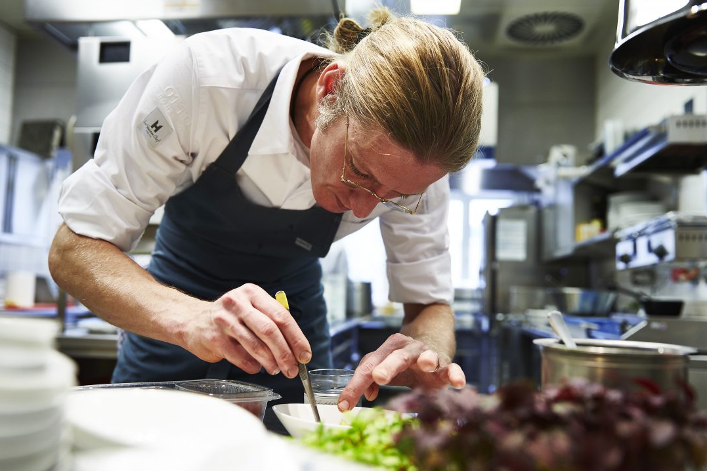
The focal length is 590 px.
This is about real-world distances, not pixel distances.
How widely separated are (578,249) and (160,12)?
3.60 meters

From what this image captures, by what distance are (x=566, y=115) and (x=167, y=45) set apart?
4.48 m

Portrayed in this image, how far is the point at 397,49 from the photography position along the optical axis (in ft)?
3.65

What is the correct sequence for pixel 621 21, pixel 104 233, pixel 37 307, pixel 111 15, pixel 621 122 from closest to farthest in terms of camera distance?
pixel 621 21, pixel 104 233, pixel 111 15, pixel 621 122, pixel 37 307

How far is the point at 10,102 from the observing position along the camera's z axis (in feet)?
20.4

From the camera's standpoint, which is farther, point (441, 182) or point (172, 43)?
point (172, 43)

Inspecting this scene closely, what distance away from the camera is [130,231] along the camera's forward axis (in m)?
1.27

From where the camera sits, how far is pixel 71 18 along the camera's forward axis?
286 cm

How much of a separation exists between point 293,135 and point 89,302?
593mm

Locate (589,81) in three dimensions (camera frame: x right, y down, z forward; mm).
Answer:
(2422, -1578, 6084)

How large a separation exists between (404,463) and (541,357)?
0.94 ft

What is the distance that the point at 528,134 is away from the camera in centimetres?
612

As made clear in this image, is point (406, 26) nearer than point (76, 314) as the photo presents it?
Yes

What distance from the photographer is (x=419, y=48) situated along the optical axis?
3.60 feet

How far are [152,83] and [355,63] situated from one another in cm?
46

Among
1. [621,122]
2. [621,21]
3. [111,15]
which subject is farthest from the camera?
[621,122]

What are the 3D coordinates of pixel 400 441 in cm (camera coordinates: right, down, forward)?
(4, 18, 51)

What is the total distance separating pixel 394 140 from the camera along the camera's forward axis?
1127 millimetres

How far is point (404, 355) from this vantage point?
1.08 meters

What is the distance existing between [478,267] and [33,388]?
6.80 metres

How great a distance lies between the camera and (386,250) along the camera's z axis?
5.63ft

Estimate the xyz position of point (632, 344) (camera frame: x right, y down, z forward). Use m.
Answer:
(0.37, 0.15, 0.79)

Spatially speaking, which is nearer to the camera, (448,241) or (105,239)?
(105,239)
